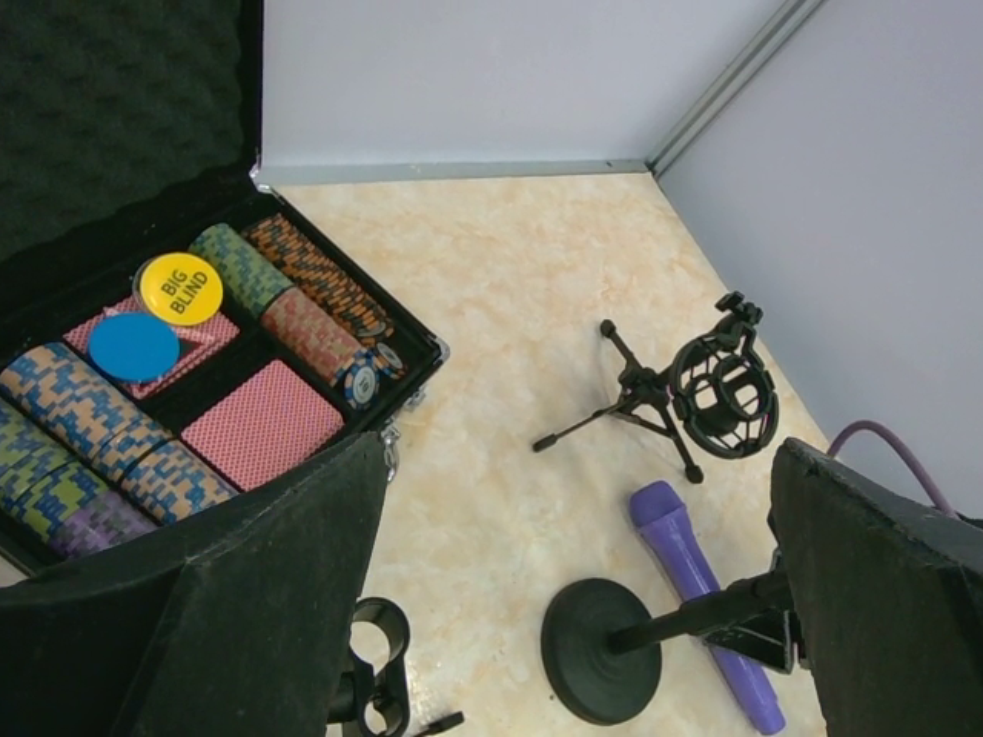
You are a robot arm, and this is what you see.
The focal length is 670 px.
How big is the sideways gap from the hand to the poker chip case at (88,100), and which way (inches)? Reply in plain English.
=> Something like 11.1 inches left.
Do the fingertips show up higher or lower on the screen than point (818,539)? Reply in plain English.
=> The fingertips are higher in the photo.
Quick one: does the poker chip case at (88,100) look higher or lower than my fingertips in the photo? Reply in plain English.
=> The poker chip case at (88,100) is higher in the photo.
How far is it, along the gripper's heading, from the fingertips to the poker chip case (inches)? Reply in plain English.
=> Close to 11.2 inches.
